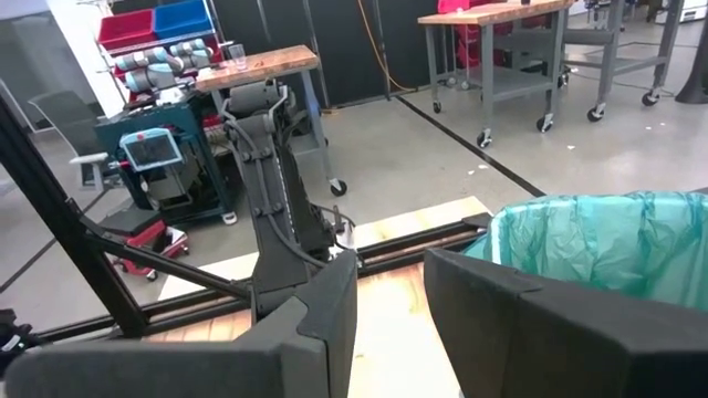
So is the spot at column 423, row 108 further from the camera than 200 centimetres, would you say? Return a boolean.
True
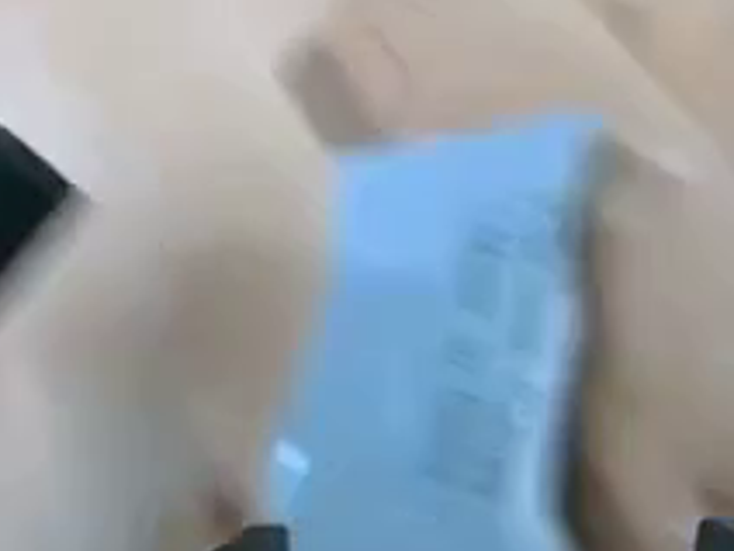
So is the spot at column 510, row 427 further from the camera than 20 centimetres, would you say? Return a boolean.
False
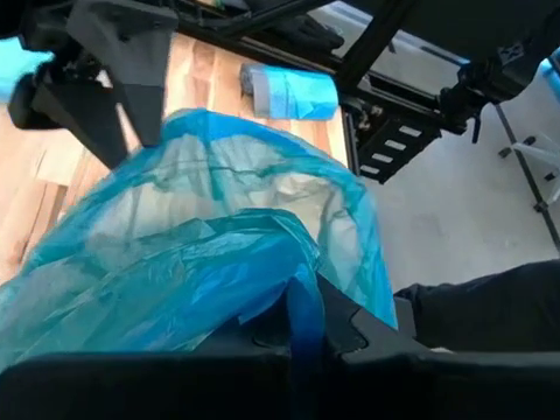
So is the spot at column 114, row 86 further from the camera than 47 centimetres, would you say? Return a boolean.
False
